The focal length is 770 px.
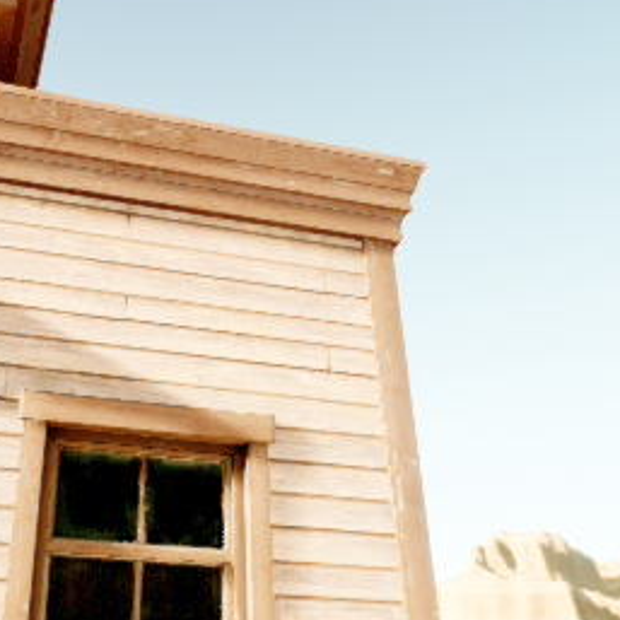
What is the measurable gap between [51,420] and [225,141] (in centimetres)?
190

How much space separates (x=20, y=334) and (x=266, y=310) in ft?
4.48

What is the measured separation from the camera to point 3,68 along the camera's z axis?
14.4 ft

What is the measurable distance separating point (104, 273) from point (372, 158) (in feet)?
5.99

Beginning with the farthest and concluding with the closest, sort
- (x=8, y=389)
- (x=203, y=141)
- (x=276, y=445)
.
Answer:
(x=203, y=141) > (x=276, y=445) > (x=8, y=389)

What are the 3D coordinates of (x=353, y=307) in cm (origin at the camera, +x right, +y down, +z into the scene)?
(22, -3, 460)

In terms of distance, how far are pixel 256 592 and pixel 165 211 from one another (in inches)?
79.9

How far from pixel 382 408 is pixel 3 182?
2392 millimetres

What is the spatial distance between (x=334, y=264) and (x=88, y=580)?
6.85 m

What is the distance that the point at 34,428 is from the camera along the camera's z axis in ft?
11.5

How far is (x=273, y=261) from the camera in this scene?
14.7 feet

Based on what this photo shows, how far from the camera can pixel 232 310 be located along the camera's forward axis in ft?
13.9

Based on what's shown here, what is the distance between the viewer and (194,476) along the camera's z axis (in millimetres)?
4069

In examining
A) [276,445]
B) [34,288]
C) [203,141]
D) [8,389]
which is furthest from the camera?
[203,141]

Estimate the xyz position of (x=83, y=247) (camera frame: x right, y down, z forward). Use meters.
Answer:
(-1.22, -0.34, 3.99)

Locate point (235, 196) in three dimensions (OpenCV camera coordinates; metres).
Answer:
(-0.44, -0.66, 4.46)

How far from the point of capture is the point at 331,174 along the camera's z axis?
4713 mm

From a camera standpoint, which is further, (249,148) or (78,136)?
(249,148)

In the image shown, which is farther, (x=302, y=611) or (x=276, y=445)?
(x=276, y=445)

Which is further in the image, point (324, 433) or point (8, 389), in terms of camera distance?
point (324, 433)

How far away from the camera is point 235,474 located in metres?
3.96

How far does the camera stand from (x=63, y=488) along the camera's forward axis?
146 inches

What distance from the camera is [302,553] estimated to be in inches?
154
